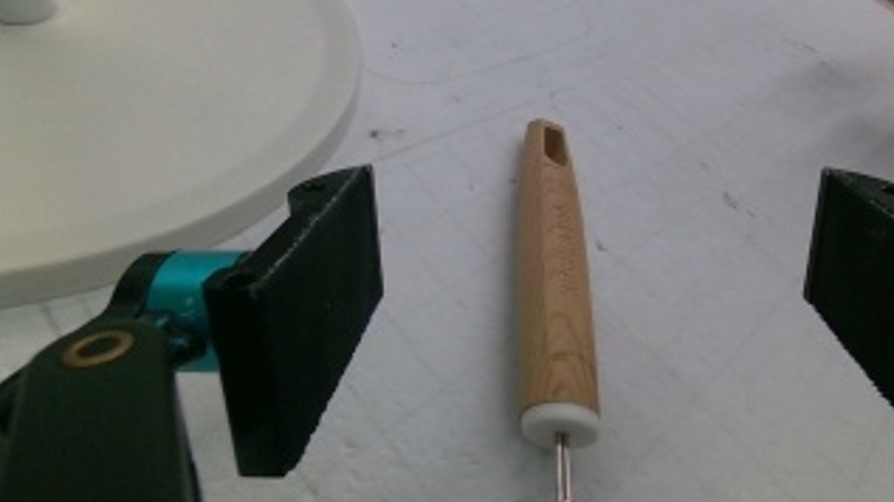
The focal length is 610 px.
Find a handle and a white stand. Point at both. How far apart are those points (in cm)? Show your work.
Handle: at (559, 362), depth ≈ 15.5 cm
White stand: at (139, 114), depth ≈ 17.9 cm
Difference in the image plane ≈ 13.9 cm
Depth difference = 17.9 - 15.5 = 2.4 cm
Straight-line distance = √(difference in the image plane² + depth difference²) = √(13.9² + 2.4²) = 14.1 cm
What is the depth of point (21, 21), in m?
0.189
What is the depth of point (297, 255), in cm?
7.6
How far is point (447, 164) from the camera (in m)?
0.221
